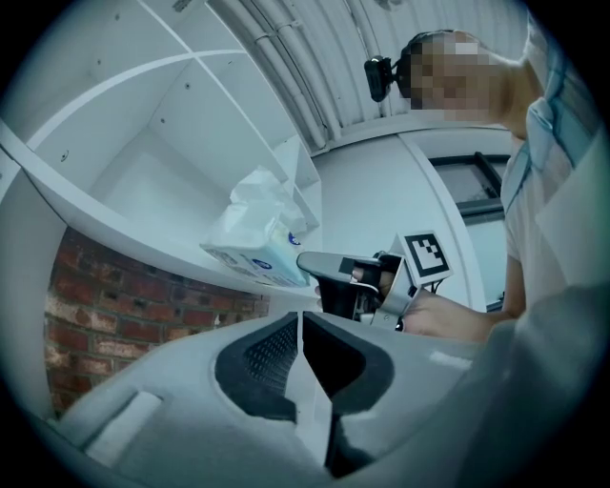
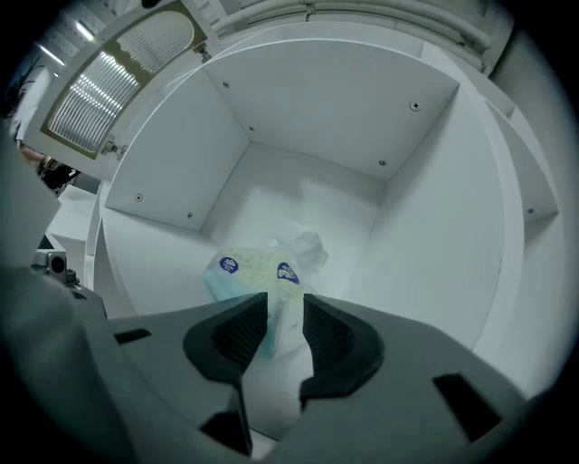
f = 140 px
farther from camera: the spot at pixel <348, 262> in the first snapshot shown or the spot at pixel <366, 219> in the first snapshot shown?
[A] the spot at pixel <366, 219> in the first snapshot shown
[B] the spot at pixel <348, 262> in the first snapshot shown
[A] the spot at pixel <366, 219> in the first snapshot shown
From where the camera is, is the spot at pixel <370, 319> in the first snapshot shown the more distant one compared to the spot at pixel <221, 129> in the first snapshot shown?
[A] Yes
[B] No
[B] No
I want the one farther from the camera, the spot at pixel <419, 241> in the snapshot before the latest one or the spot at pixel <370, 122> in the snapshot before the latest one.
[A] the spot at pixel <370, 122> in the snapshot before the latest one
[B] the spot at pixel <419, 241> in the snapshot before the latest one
[A] the spot at pixel <370, 122> in the snapshot before the latest one
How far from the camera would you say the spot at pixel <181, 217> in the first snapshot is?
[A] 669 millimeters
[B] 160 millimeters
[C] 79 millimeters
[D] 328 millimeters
[D] 328 millimeters
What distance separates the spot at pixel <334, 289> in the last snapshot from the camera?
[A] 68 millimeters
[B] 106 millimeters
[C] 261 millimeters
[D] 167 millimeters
[C] 261 millimeters
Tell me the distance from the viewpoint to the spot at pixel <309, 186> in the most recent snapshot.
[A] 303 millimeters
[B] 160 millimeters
[A] 303 millimeters
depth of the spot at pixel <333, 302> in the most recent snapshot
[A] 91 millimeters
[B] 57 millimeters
[A] 91 millimeters
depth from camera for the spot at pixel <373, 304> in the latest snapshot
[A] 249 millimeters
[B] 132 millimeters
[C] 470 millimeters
[B] 132 millimeters
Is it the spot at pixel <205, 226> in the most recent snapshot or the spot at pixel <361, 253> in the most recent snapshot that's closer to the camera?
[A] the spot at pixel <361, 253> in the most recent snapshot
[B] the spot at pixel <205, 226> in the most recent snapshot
[A] the spot at pixel <361, 253> in the most recent snapshot
